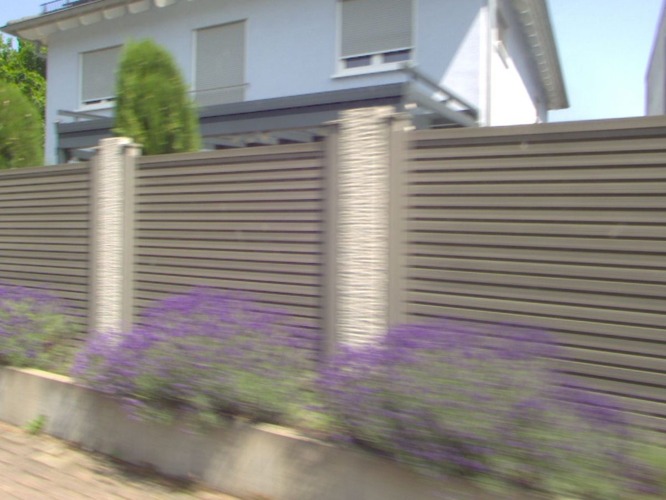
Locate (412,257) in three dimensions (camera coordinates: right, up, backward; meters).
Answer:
(0.46, -0.04, -3.17)

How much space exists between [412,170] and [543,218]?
0.77 m

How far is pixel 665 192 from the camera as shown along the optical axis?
8.40 ft

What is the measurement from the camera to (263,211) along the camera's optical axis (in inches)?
146

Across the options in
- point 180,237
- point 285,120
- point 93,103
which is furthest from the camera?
point 93,103

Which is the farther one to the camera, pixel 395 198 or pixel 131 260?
pixel 131 260

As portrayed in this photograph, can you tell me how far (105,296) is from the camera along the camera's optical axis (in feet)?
14.6

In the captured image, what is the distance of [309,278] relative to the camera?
3.52m

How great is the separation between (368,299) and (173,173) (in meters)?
1.84

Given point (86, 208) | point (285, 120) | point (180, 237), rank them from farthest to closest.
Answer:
point (285, 120), point (86, 208), point (180, 237)

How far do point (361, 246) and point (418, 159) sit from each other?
0.60 m

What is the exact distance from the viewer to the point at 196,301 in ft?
11.0

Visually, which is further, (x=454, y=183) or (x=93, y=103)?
(x=93, y=103)

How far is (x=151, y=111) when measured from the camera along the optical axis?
15.2 ft

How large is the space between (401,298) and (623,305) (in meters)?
1.12

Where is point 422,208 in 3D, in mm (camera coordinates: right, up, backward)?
(518, 231, -3164)

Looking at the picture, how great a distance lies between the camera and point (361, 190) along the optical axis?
10.8 ft

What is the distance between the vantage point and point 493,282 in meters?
2.95

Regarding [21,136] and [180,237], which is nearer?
[180,237]

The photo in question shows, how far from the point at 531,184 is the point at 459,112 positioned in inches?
161

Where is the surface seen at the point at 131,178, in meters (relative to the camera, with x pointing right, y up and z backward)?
(-1.63, 0.55, -4.33)

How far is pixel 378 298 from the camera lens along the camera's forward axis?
10.6ft

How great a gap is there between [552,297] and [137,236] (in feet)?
10.1
